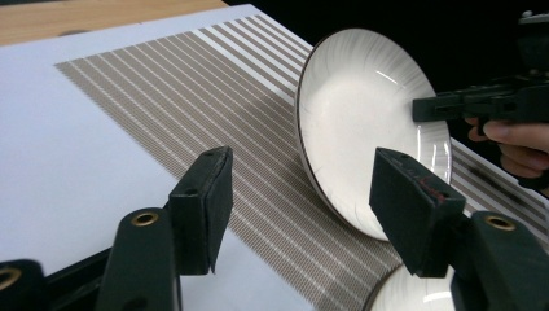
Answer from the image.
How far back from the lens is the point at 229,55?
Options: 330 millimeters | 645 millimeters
330 millimeters
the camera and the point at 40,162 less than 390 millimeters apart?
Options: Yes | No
Yes
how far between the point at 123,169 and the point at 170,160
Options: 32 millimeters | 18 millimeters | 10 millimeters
32 millimeters
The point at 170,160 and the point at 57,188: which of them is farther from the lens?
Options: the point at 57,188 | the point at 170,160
the point at 170,160
